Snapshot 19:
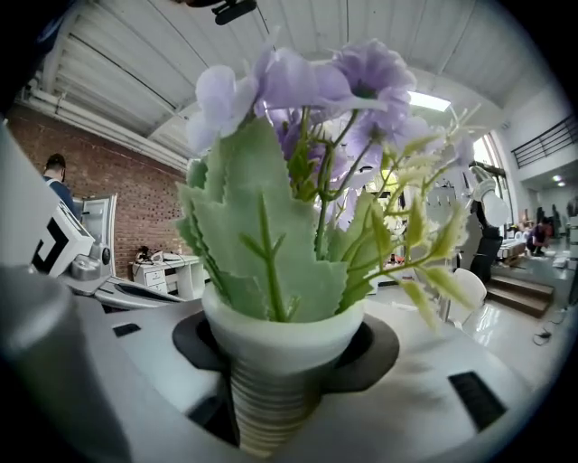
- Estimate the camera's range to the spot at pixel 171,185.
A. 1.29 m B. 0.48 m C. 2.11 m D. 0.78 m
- C.
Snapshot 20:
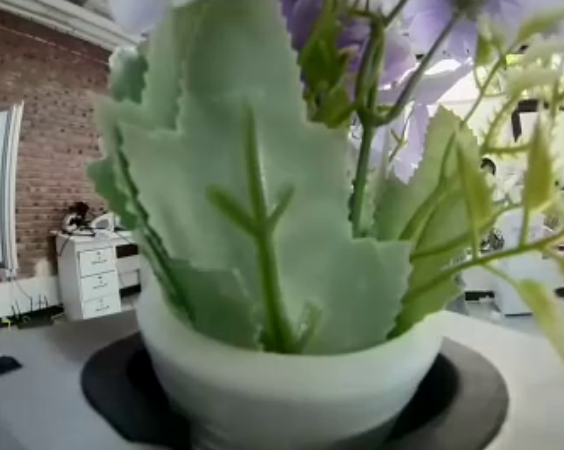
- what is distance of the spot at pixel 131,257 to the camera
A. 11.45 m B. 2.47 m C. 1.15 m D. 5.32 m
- B.
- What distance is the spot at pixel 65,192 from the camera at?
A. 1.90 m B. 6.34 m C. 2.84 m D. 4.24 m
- A.
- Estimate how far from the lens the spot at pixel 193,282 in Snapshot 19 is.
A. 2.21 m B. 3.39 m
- A.
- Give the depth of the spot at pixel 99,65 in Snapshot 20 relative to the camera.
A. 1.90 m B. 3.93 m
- A.
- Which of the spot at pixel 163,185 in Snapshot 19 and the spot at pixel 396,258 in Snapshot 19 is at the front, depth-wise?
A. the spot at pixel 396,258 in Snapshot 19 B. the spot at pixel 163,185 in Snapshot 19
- B.
